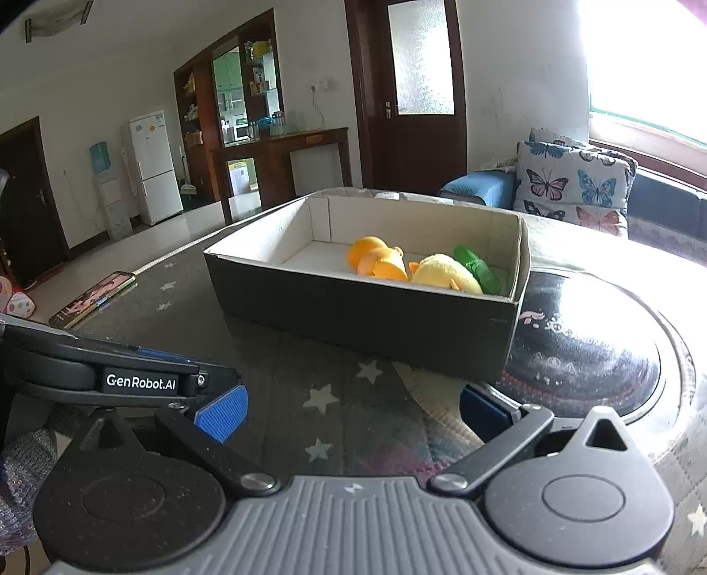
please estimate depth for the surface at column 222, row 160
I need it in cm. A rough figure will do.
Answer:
224 centimeters
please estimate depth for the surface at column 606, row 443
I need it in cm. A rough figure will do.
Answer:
7 centimeters
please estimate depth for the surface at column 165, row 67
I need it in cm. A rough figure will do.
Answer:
303 centimeters
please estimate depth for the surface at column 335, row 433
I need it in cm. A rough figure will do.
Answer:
20 centimeters
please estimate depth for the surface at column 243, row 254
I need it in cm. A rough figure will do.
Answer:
34 centimeters
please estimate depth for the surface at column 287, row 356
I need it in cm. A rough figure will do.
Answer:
27 centimeters
